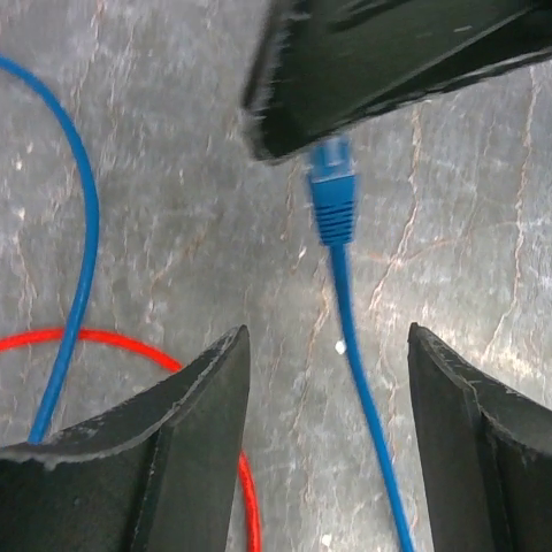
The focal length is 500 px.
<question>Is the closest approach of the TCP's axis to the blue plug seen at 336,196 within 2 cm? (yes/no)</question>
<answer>no</answer>
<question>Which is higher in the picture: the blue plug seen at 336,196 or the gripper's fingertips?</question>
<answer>the blue plug seen at 336,196</answer>
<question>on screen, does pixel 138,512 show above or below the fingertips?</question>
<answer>below</answer>
